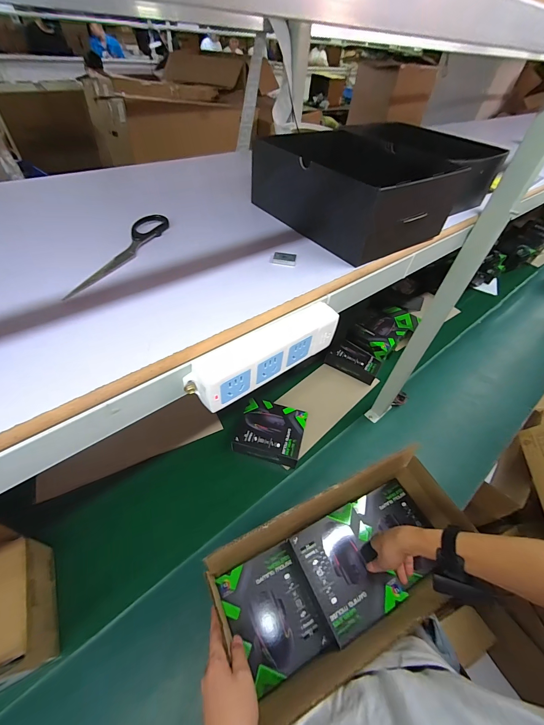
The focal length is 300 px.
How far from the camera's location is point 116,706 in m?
0.53

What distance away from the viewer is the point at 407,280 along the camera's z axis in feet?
4.49

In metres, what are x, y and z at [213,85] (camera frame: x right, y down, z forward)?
(-0.312, -1.478, 1.593)

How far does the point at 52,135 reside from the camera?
1617 mm

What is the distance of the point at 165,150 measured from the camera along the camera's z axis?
1292mm

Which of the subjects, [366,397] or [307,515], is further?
[366,397]

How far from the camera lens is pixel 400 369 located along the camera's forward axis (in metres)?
0.83

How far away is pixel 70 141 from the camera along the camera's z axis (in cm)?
167.9

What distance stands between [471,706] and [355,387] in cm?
80.2

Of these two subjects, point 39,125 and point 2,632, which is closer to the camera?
point 2,632

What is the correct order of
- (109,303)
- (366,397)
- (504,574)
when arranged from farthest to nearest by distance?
(366,397)
(504,574)
(109,303)

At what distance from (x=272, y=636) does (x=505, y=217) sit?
83.0 cm

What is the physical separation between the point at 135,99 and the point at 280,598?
5.359ft

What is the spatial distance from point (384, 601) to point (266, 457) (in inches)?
15.20

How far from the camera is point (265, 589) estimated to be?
58.2cm

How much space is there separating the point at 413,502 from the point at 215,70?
221.0 centimetres

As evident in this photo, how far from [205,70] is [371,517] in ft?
7.26

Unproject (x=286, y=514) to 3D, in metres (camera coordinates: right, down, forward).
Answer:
(0.025, 0.272, 0.533)

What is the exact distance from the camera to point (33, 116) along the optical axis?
5.022 ft

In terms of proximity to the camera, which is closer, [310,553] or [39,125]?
[310,553]

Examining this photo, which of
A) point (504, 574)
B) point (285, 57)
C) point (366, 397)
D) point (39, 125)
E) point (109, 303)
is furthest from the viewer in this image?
point (39, 125)

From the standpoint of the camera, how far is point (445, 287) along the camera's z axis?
61.6cm

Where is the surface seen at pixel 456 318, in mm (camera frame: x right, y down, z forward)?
(833, -197, 1348)
